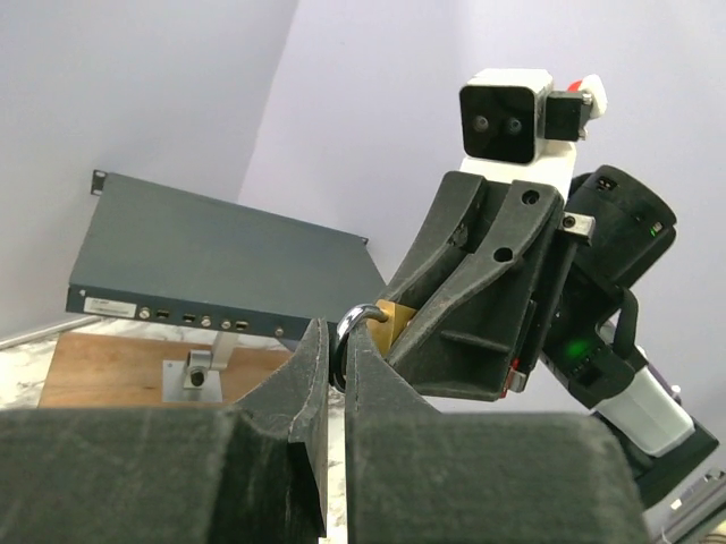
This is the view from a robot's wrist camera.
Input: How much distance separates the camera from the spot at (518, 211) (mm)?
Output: Estimated at 191 mm.
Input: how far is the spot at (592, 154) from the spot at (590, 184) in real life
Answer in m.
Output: My estimate is 0.464 m.
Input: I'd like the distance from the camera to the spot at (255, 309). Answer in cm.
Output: 55.3 cm from the camera.
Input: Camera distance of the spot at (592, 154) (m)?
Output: 0.666 m.
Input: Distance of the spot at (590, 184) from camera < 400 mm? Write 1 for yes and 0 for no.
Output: 1
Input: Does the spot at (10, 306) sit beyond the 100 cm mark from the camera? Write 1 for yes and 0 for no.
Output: 0
